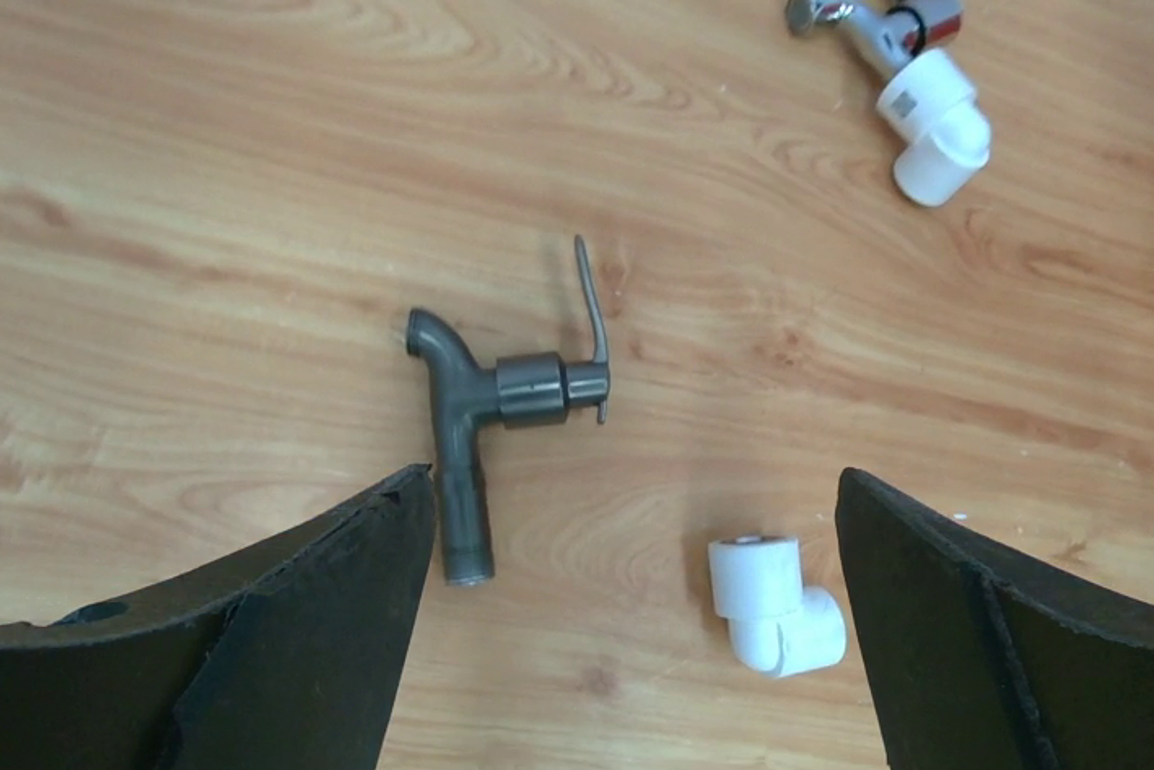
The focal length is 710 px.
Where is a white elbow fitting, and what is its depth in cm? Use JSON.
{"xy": [788, 634], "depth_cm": 28.0}
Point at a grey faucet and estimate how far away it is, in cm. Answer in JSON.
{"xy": [524, 391], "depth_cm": 26.7}
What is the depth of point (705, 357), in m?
0.321
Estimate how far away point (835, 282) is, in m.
0.346
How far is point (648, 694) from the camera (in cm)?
29.4
